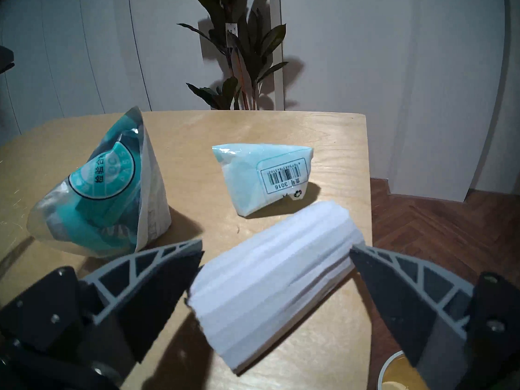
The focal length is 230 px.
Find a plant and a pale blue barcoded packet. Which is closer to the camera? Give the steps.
Plant: at (218, 99), depth ≈ 123.2 cm
Pale blue barcoded packet: at (261, 172), depth ≈ 17.8 cm
Comparison: 17.8 < 123.2
Closer: pale blue barcoded packet
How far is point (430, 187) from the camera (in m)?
1.368
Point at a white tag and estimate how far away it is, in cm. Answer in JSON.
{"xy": [230, 27], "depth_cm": 112.0}
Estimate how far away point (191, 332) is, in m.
0.107
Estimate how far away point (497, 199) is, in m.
1.321
